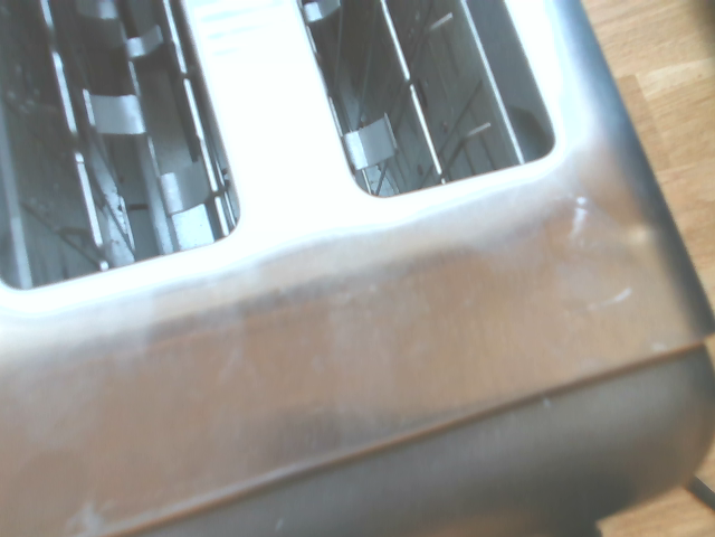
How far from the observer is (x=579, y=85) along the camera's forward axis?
0.403 ft

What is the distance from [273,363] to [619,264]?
0.059 metres

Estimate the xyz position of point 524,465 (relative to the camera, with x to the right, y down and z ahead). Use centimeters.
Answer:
(2.6, 3.1, 10.7)

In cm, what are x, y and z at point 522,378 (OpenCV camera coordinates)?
(2.6, 1.7, 10.7)

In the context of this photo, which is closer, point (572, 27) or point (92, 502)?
point (92, 502)

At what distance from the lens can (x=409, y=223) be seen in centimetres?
11.0

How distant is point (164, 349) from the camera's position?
0.333ft

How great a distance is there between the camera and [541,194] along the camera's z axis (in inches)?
4.51

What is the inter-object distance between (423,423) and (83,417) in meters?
0.050

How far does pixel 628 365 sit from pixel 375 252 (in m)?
0.045

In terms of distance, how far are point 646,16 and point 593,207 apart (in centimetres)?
27.2

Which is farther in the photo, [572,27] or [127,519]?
[572,27]

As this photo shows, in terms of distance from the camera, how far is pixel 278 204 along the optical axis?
109 millimetres

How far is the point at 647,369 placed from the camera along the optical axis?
0.364ft

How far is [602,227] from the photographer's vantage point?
0.115 meters

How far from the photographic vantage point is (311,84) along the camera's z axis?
11.6 cm

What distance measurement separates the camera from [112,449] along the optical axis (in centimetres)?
9.8

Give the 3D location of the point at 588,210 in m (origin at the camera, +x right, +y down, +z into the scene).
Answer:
(0.039, -0.010, 0.115)

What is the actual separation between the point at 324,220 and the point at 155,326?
0.100ft

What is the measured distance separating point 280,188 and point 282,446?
0.041 meters
